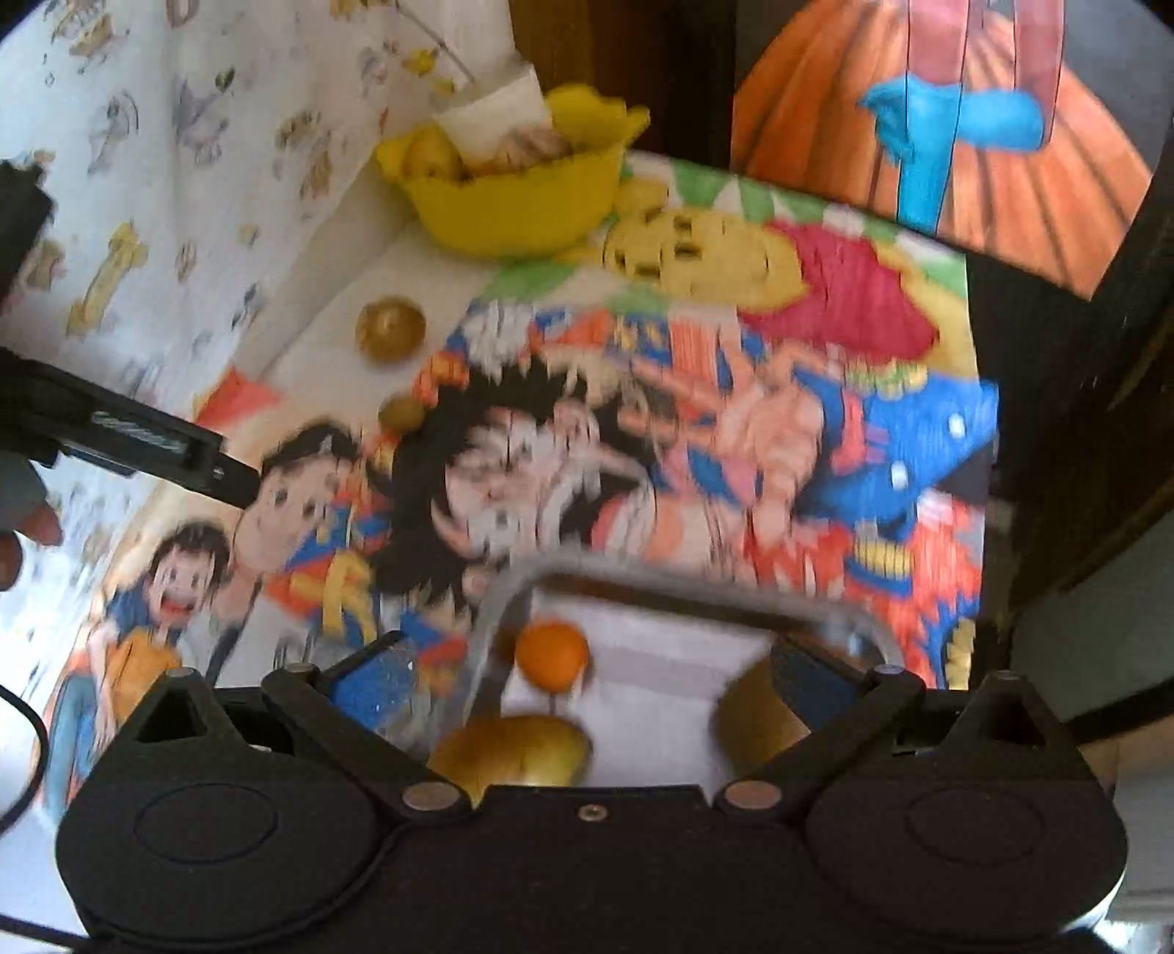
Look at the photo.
Q1. narrower than 1 centimeter, the small orange fruit? Write 1 for yes and 0 for no.
A1. 0

Q2. Can you measure the metal tray at (661, 580) to the small orange fruit at (552, 655) in cm? Just the number.
A2. 6.1

Q3. So how far away from us is the small orange fruit in this picture in cm? Just the number.
A3. 22.5

Q4. I'm trying to figure out if the yellow bowl or the metal tray is closer to the camera. Which?
A4. metal tray

